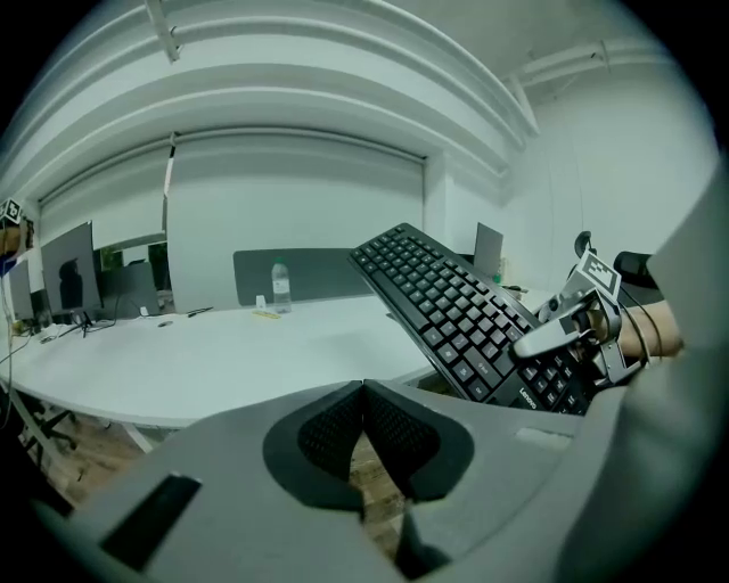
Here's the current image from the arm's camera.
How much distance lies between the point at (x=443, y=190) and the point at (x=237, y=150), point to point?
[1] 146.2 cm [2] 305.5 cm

1

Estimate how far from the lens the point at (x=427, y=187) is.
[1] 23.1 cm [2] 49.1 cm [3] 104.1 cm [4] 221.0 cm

3

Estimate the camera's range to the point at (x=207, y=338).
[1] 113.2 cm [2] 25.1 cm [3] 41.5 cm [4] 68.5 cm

3

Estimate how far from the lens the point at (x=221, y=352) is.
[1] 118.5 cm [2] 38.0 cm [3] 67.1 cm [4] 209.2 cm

2

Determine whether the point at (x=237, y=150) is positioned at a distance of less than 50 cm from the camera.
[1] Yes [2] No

2

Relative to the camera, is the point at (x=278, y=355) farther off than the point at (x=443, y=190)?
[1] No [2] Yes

1

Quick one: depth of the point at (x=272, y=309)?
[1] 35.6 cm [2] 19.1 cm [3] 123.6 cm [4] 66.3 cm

4

